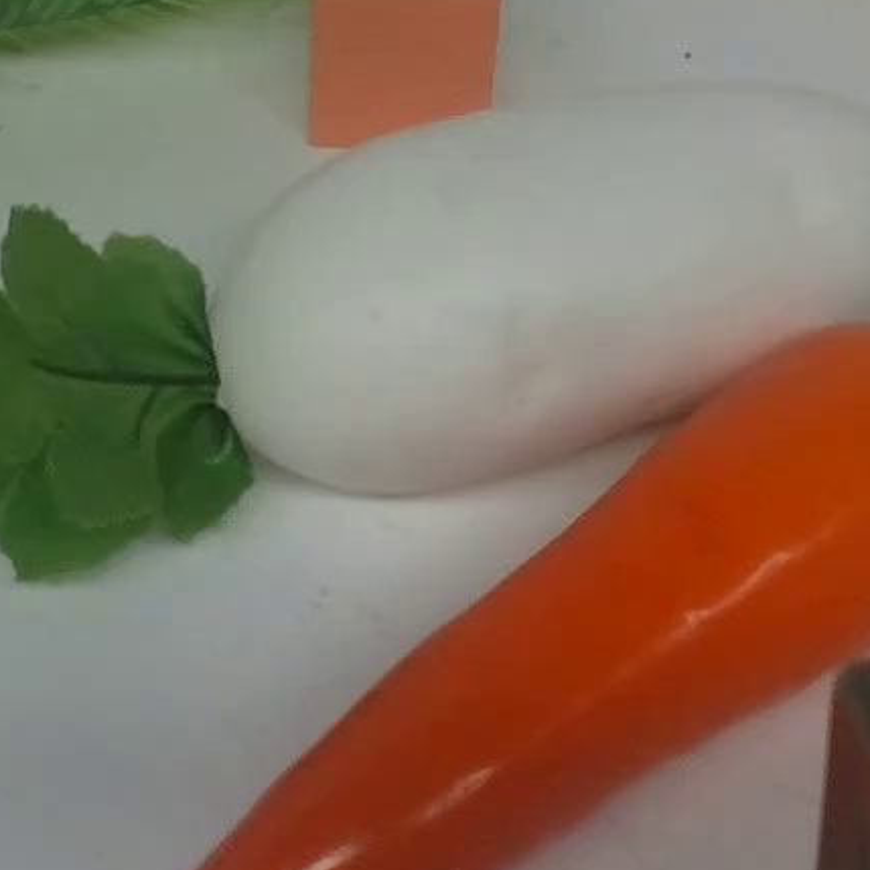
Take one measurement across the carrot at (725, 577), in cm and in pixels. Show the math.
Physical size ≈ 3.7 cm
Edges: (643, 457), (801, 686)
Size in pixels = √((801 − 643)² + (686 − 457)²) = 278 px
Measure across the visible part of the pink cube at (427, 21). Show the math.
Physical size ≈ 3.4 cm
Edges: (314, 20), (500, 22)
Size in pixels = √((500 − 314)² + (22 − 20)²) = 186 px
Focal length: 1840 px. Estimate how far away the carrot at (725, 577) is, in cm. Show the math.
Distance = focal length × physical size / size in pixels = 1840 × 3.7 / 278 = 24.5 cm
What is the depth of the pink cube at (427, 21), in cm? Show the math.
Distance = focal length × physical size / size in pixels = 1840 × 3.4 / 186 = 33.6 cm
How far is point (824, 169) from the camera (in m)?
0.279
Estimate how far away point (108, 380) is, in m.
0.266
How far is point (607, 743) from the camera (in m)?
0.233
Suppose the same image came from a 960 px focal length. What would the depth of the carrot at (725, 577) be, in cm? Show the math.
Distance = focal length × physical size / size in pixels = 960 × 3.7 / 278 = 12.8 cm
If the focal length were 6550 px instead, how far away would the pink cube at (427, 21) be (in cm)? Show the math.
Distance = focal length × physical size / size in pixels = 6550 × 3.4 / 186 = 119.7 cm
